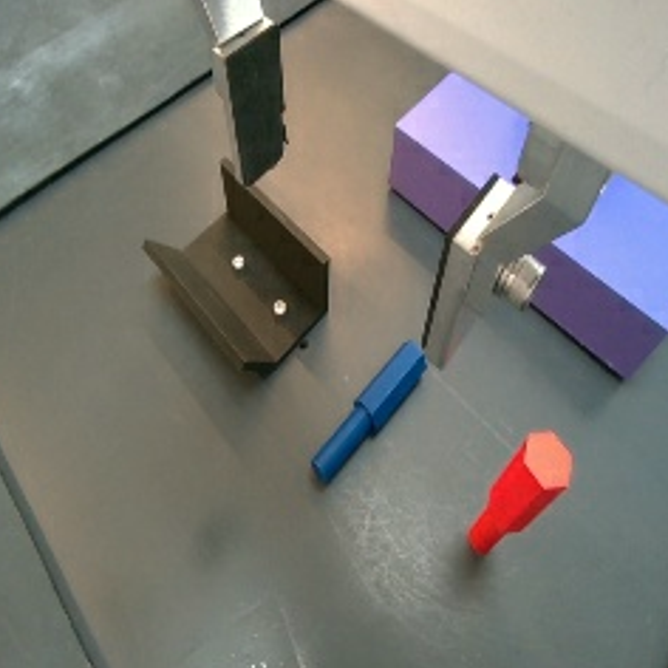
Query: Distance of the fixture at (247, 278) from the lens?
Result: Approximately 36.2 centimetres.
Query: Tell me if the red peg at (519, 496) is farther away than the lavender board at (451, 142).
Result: No.
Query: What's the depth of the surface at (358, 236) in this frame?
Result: Approximately 39.6 centimetres.
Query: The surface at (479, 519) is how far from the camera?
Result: Approximately 27.0 centimetres.
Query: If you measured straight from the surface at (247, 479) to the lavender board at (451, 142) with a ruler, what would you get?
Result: Approximately 25.9 centimetres.
